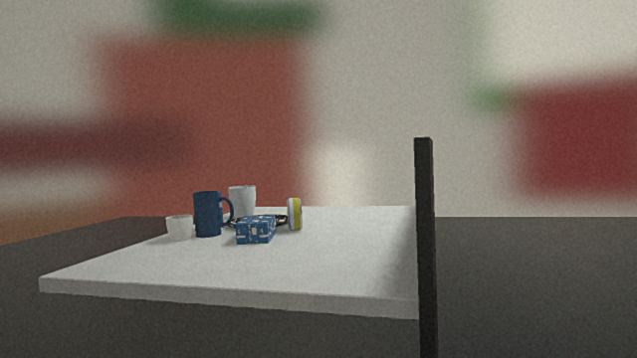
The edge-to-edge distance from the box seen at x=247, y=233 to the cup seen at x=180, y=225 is 0.13 metres.
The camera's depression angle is 4 deg.
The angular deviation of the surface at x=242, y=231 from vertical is 0 deg.
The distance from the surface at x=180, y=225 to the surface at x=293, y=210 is 0.28 metres.
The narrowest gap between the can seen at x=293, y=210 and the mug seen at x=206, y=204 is 0.14 metres.
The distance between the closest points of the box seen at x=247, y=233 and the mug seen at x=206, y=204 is 0.04 metres.
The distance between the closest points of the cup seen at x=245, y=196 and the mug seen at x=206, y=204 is 0.18 metres.
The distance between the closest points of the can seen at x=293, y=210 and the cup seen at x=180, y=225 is 0.24 metres.
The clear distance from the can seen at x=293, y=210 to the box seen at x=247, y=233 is 0.03 metres.
